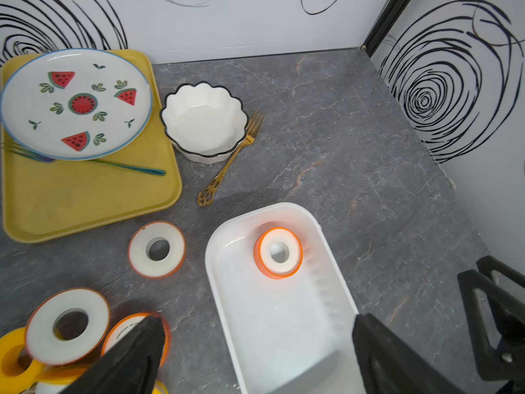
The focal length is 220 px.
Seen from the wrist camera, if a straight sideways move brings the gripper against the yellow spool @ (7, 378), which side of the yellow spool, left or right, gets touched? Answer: Right.
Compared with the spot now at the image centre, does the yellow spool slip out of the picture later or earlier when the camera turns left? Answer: Later.
